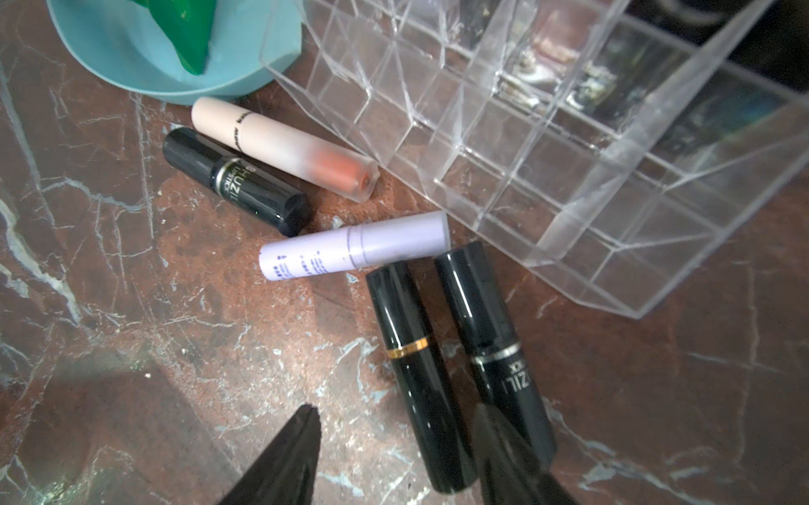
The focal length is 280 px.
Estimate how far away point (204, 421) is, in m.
0.141
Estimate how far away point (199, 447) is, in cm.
14.1
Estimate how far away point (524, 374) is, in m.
0.098
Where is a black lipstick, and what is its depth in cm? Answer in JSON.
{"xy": [206, 160], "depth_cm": 12.9}
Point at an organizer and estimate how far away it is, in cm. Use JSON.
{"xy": [585, 134], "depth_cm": 10.2}
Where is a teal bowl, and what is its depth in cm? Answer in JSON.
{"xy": [111, 34], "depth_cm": 16.0}
